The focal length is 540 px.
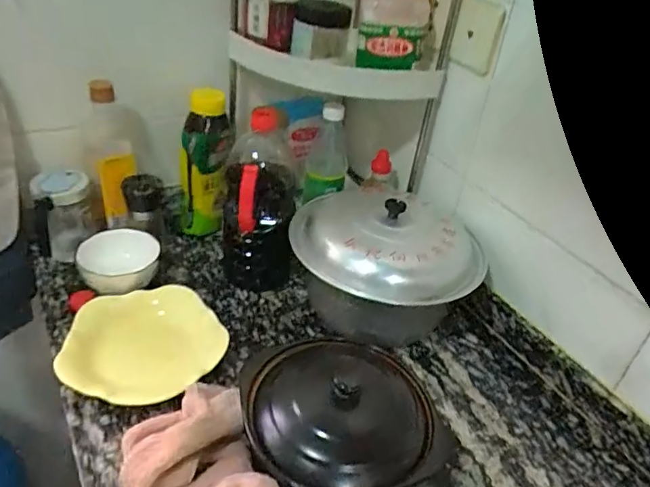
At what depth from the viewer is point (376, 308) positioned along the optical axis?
0.783 metres

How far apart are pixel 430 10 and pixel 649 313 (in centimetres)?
47.4

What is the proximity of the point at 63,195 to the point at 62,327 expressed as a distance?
194 mm

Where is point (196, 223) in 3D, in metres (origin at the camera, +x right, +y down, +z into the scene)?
(-0.221, -0.034, 0.930)

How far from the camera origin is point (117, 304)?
739 millimetres

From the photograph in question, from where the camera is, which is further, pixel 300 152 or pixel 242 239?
pixel 300 152

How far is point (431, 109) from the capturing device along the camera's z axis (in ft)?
2.755

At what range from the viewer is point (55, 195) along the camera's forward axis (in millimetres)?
788

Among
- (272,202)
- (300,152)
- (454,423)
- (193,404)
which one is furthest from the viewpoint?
(300,152)

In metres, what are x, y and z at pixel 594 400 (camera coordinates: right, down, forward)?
(0.342, 0.200, 0.685)

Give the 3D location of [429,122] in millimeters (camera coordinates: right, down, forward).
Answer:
(166, -193, 855)

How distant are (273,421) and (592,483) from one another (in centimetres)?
37.5

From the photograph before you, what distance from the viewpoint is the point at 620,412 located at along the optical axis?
656 mm

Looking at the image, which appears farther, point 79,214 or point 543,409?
point 79,214

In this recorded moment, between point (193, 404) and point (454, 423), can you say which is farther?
point (454, 423)

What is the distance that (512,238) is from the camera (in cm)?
74.9

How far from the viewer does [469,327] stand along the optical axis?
2.661 ft

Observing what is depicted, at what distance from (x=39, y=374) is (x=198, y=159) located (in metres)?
0.541

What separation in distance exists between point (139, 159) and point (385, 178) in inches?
16.74

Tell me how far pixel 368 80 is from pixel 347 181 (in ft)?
0.807

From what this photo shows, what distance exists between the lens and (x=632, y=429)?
2.111 ft

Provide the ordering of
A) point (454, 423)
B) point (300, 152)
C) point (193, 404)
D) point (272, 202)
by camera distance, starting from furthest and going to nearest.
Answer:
point (300, 152), point (272, 202), point (454, 423), point (193, 404)

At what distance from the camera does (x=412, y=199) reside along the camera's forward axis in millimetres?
804
